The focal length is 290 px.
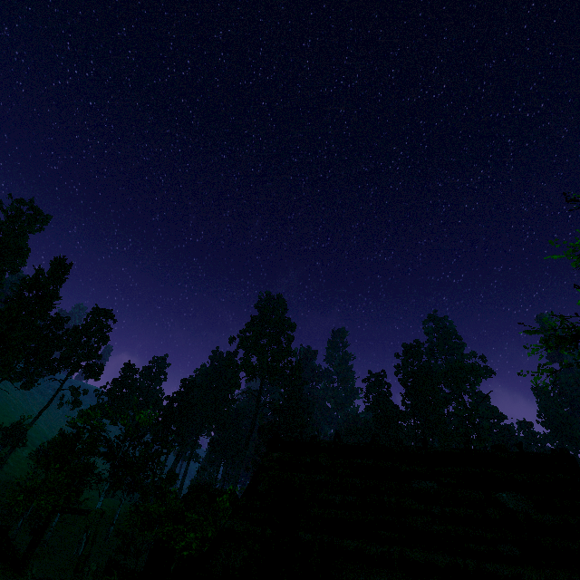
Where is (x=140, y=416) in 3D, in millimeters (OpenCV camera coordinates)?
(-17976, 15244, 34969)

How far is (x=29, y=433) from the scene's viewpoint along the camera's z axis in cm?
6744

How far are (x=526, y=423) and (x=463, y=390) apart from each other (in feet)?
84.5

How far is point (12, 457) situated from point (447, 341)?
96.4 m

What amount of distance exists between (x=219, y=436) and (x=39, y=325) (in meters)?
43.8

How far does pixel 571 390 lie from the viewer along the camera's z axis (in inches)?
3123

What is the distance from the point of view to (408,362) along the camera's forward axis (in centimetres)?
7062

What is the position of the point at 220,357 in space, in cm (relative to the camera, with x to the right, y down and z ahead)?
(-1844, 1796, 7712)

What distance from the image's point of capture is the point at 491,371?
69438 mm

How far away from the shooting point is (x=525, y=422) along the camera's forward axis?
78562mm

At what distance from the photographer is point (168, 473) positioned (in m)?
41.1

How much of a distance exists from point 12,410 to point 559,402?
13847cm

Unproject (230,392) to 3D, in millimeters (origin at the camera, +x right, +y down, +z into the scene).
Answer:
(-14507, 25138, 70875)

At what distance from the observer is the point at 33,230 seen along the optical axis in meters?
60.3

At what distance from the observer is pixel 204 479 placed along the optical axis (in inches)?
3091

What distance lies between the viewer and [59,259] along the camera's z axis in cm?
5441

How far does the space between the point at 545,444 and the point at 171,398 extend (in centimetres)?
9248
